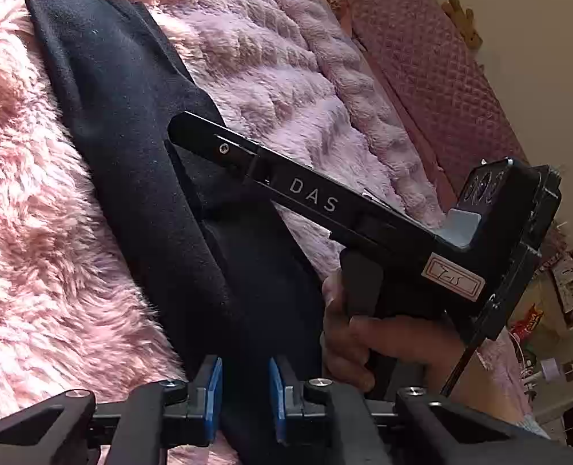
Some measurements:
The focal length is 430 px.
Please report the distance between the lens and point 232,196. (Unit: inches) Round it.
roughly 9 inches
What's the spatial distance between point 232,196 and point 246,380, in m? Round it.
roughly 0.10 meters
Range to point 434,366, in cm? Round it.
roughly 22 centimeters
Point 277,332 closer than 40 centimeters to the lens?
yep
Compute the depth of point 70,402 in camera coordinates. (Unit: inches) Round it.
roughly 3 inches
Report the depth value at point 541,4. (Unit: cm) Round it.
roughly 164 centimeters
